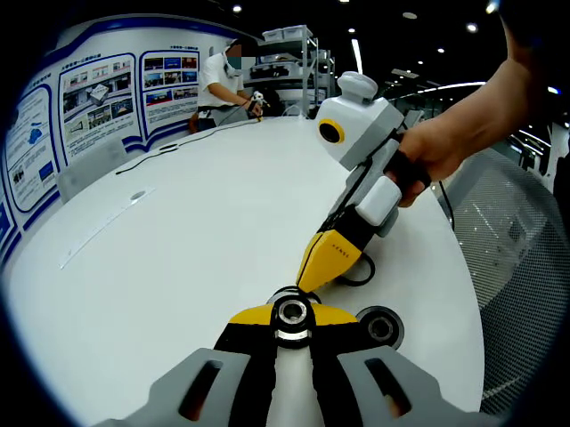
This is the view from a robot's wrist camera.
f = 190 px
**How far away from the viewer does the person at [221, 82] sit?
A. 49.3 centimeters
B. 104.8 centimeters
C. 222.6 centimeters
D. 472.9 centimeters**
B. 104.8 centimeters

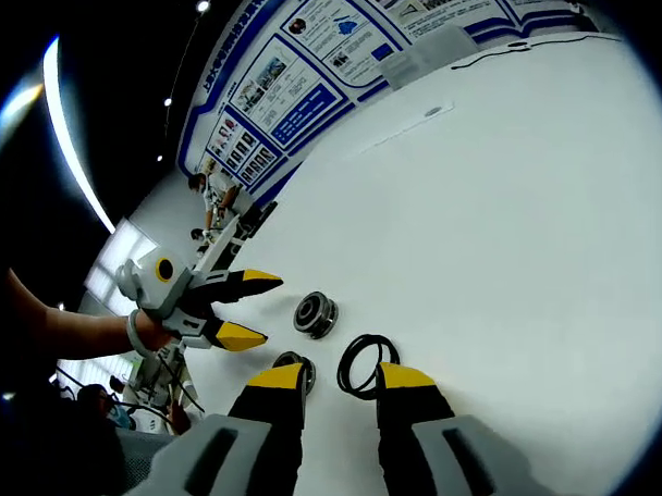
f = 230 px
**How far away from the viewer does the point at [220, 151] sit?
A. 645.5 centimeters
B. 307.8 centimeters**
B. 307.8 centimeters

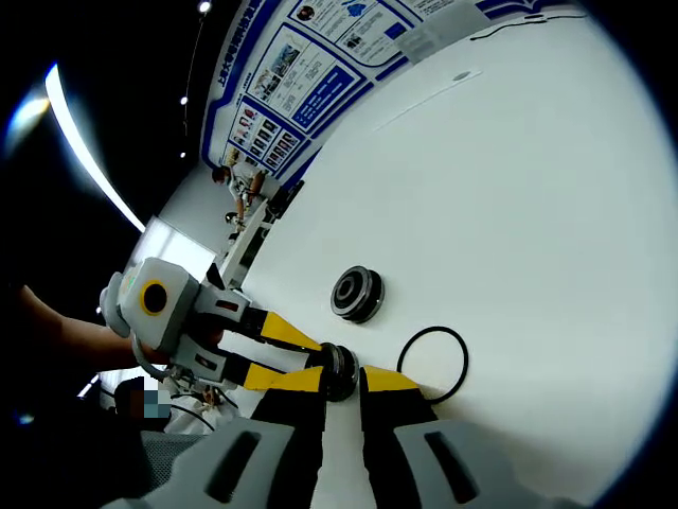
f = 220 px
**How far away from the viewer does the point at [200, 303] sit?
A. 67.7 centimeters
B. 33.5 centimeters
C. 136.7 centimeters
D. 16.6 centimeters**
D. 16.6 centimeters

